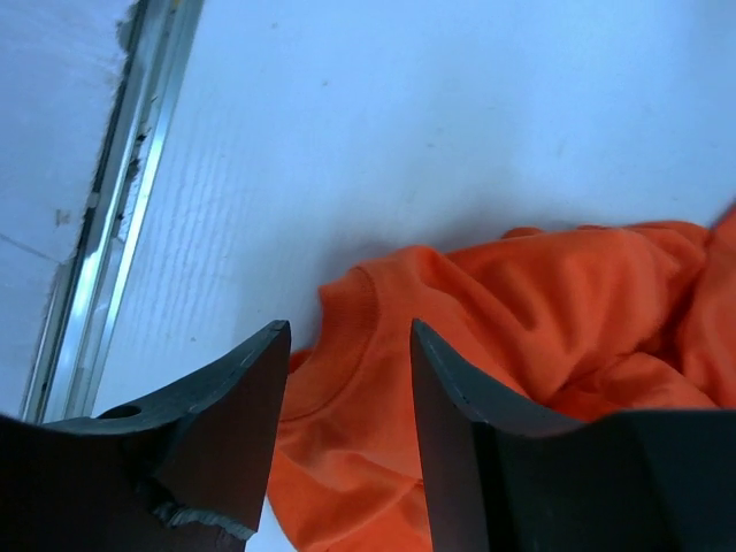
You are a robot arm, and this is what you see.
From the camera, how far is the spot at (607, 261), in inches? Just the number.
8.6
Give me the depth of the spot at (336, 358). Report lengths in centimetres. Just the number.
18.9
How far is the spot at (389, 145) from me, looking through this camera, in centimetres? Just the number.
25.0
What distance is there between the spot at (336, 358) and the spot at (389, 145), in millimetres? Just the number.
126
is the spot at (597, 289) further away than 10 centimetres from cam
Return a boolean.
true
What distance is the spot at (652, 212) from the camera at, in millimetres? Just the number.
278
